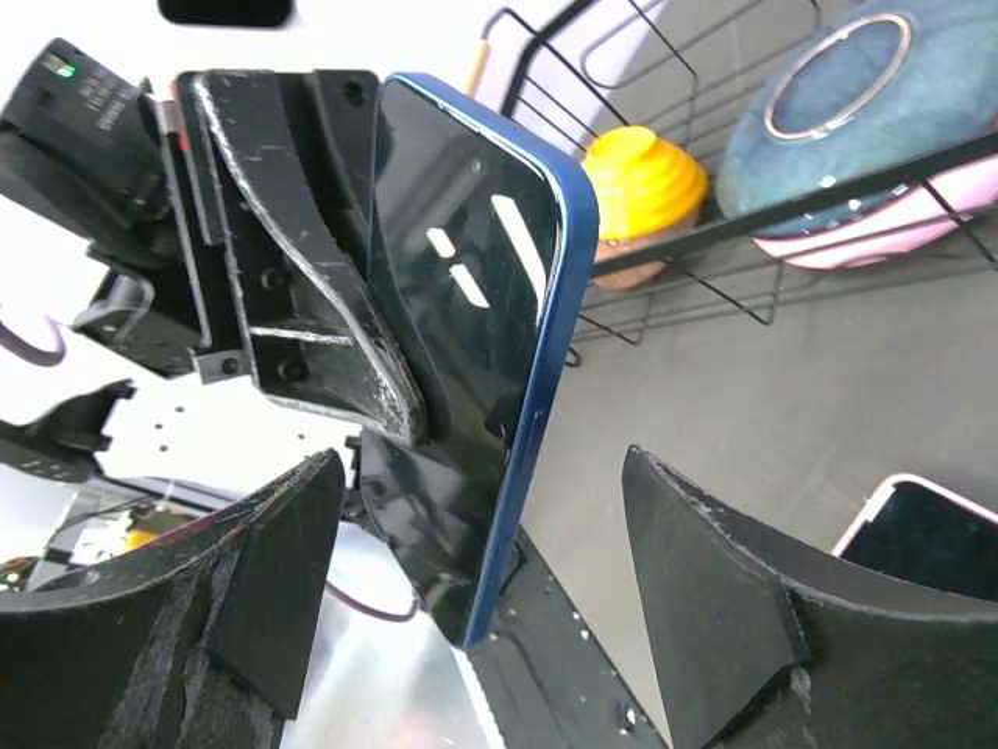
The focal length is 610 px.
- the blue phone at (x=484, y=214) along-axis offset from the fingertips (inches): 0.6
